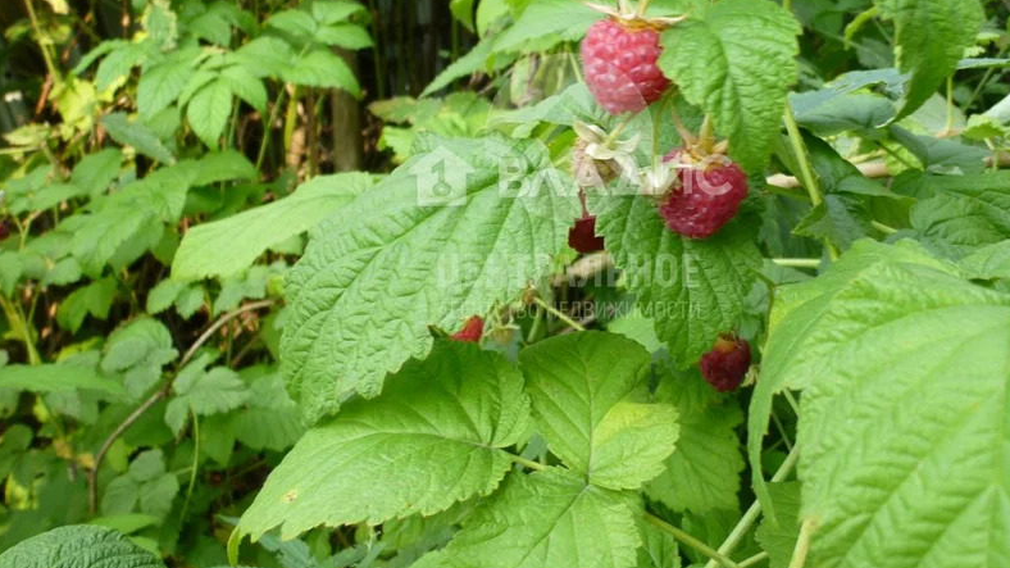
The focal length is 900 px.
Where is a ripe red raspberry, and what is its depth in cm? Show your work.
Location: (622, 64)
Edges: (605, 18), (638, 110)
Apparent span = sqrt((638 - 605)^2 + (110 - 18)^2) = 98 px
Actual span: about 2.1 cm
Depth = focal length * actual span / apparent span = 900 * 2.1 / 98 = 19.3 cm
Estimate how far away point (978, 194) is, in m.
0.233
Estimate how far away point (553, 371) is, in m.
0.231
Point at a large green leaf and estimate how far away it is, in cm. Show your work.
Location: (418, 262)
Edges: (285, 372), (546, 157)
Apparent span = sqrt((546 - 285)^2 + (372 - 157)^2) = 338 px
Actual span: about 7.7 cm
Depth = focal length * actual span / apparent span = 900 * 7.7 / 338 = 20.5 cm
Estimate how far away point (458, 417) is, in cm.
21.6
